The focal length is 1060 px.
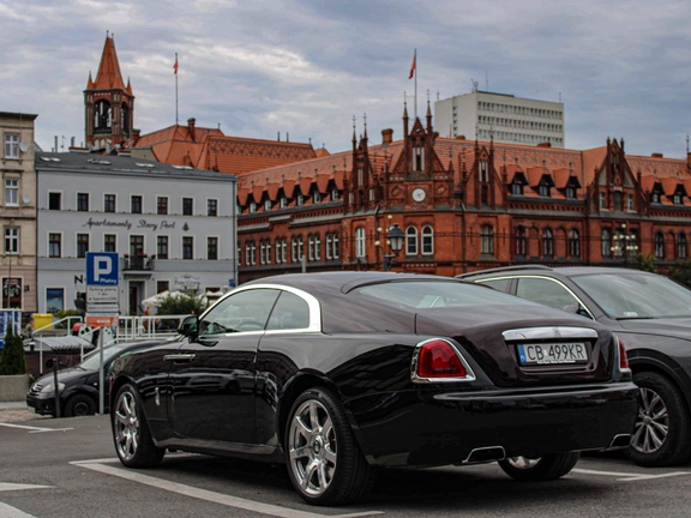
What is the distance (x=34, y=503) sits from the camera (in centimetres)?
656

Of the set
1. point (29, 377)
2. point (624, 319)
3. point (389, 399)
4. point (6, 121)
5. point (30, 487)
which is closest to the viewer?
point (389, 399)

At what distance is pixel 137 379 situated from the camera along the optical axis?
844 cm

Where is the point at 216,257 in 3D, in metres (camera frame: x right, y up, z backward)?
(-8.60, 0.12, -70.45)

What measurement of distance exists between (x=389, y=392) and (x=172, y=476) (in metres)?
2.58

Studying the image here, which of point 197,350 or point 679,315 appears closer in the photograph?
point 197,350

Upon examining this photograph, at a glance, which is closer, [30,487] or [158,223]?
[30,487]

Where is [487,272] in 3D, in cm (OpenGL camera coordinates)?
(146, -14, -1090)

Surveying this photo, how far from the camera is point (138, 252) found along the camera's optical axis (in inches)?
2655

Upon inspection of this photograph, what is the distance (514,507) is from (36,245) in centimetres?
5980

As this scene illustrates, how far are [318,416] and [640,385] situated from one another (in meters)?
3.28

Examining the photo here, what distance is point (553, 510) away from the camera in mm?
5968

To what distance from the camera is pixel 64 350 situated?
1353 inches

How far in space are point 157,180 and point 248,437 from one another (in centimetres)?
6230

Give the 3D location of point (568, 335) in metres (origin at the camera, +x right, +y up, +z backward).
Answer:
(1.33, -0.46, -6.35)

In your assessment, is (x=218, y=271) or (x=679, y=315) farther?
(x=218, y=271)

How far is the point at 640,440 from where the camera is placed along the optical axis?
839 cm

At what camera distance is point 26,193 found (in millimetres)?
61739

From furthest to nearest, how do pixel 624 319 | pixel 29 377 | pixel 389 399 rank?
pixel 29 377 → pixel 624 319 → pixel 389 399

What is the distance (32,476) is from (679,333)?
5.14 m

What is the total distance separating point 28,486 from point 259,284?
2.13 m

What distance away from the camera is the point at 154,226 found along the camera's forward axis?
67.6 m

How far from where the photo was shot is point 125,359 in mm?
8818
